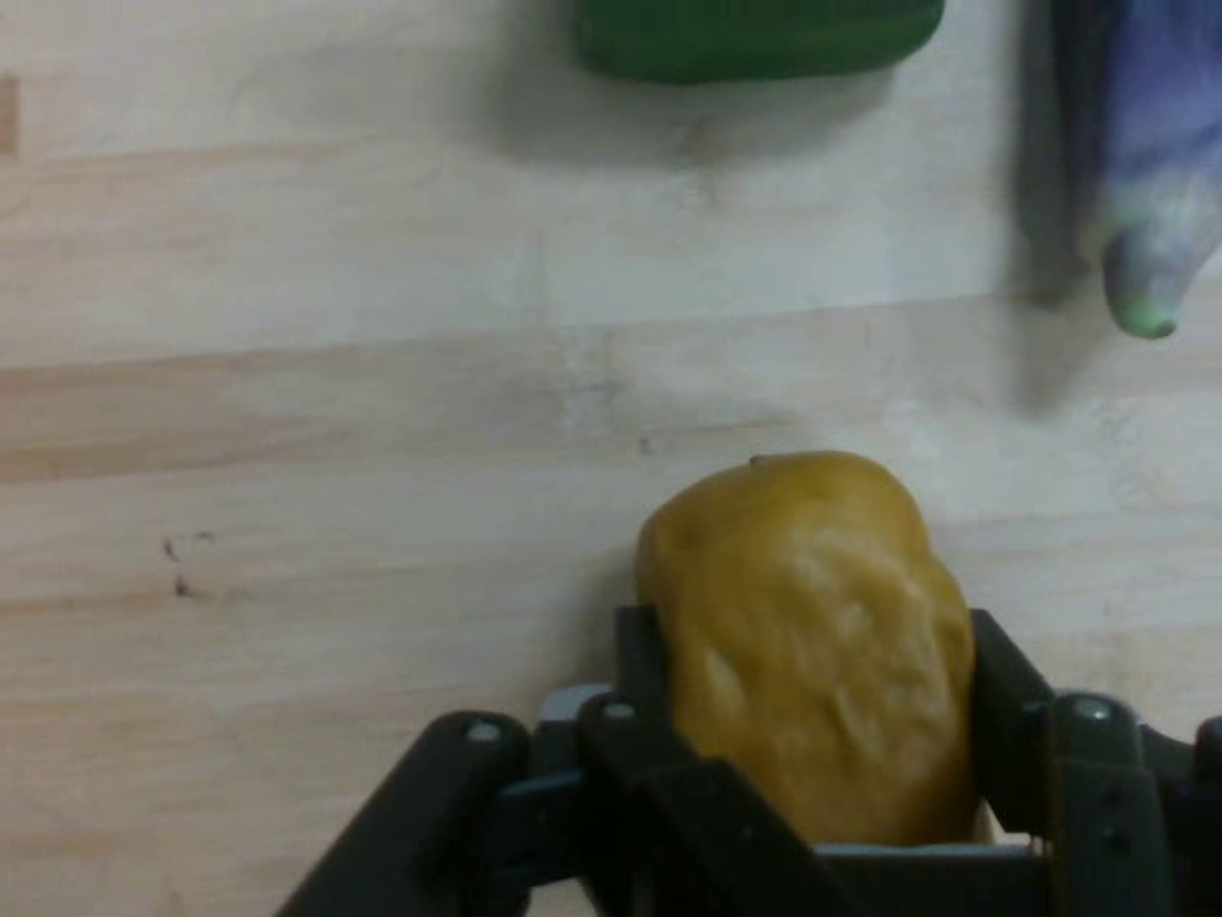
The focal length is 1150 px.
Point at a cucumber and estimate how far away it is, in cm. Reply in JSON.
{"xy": [631, 39], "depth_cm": 25.1}
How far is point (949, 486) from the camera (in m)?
0.25
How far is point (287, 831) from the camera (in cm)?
23.0
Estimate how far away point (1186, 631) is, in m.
0.24
